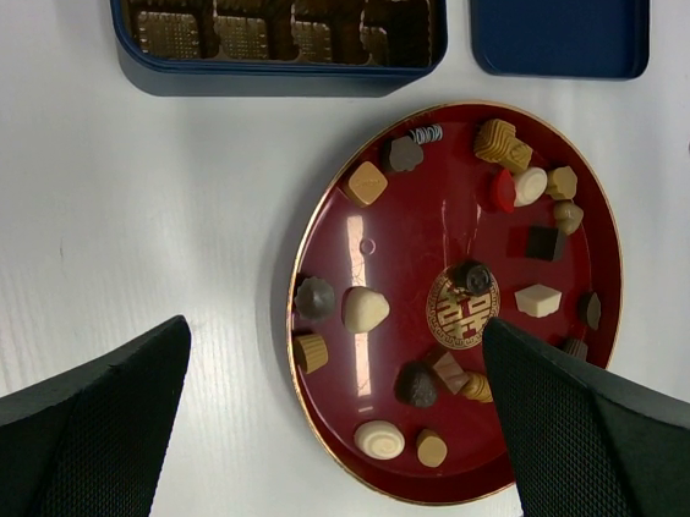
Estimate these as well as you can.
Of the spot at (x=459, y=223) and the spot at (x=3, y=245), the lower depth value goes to the spot at (x=3, y=245).
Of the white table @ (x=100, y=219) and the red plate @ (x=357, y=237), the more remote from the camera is the red plate.
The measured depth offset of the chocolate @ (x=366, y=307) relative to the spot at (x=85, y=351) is 1.9 in.
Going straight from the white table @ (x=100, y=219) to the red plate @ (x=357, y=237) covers 6.3 in.
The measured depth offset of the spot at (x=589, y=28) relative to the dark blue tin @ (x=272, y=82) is 5.4 in.
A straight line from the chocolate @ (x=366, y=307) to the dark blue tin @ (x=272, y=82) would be 6.0 in long.
